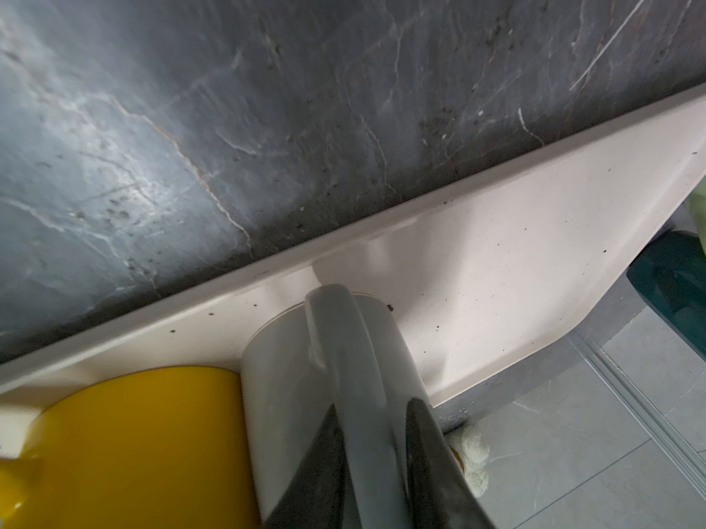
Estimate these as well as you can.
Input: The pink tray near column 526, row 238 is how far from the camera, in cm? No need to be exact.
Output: 16 centimeters
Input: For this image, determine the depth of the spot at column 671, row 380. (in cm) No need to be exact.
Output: 56 centimeters
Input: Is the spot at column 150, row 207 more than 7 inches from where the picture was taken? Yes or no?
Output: No
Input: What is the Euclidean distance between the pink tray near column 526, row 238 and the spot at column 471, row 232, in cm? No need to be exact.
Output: 5 centimeters
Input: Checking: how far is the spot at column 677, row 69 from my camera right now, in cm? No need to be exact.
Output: 11 centimeters
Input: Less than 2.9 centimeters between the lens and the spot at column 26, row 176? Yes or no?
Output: No
